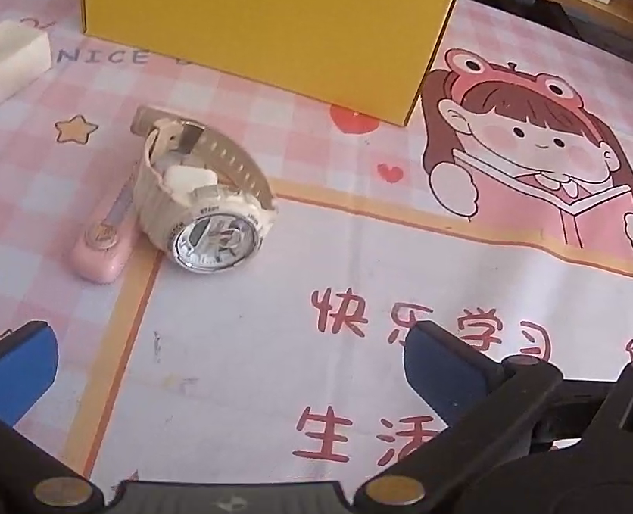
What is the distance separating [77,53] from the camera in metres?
0.348

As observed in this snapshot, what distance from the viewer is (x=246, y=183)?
0.278 m

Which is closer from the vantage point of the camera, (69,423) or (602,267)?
(69,423)

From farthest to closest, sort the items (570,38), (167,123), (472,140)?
(570,38), (472,140), (167,123)

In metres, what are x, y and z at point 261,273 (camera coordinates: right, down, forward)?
(-0.027, 0.008, 0.278)

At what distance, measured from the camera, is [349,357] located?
261 mm

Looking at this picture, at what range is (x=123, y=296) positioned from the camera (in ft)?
0.823

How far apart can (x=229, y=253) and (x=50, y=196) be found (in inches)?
4.08

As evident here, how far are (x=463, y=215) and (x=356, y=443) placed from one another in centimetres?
16.2

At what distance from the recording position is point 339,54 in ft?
1.114

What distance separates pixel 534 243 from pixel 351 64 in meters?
0.161

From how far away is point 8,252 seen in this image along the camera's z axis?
24.6 cm

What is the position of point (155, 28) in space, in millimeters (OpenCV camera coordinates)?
(-107, -154, 349)

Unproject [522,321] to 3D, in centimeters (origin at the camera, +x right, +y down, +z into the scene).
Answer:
(11.5, 3.7, 29.8)

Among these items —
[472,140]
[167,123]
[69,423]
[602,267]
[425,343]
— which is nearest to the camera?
[425,343]

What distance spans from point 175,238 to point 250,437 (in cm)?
9.1

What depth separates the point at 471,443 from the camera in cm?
7.2

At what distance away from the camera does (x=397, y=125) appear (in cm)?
37.4

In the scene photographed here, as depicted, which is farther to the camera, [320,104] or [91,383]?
[320,104]

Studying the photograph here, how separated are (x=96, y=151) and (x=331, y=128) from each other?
0.148 metres

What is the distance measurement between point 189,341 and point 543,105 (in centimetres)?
36.1

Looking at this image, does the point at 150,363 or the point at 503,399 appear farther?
the point at 150,363

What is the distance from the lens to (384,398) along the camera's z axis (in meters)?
0.252
